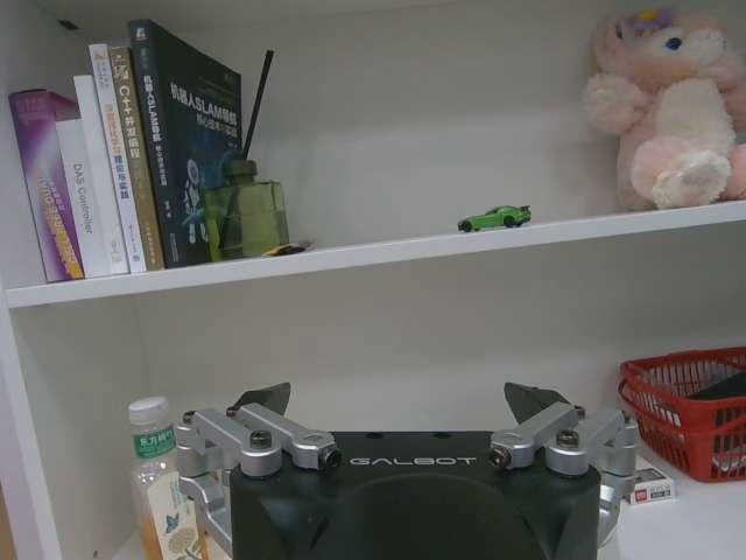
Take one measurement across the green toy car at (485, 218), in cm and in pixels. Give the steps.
Physical size ≈ 7.7 cm
Opposite edges: (461, 221), (530, 214)
Size in the image = √((530 - 461)² + (221 - 214)²) = 69 px
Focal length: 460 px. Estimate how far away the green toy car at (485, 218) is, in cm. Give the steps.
Depth = focal length · physical size / size in the image = 460 · 7.7 / 69 = 51.3 cm
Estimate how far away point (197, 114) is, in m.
0.550
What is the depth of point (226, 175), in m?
0.555
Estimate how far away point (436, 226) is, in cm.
68.5
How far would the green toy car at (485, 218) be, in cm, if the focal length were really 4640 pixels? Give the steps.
Depth = focal length · physical size / size in the image = 4640 · 7.7 / 69 = 517.8 cm
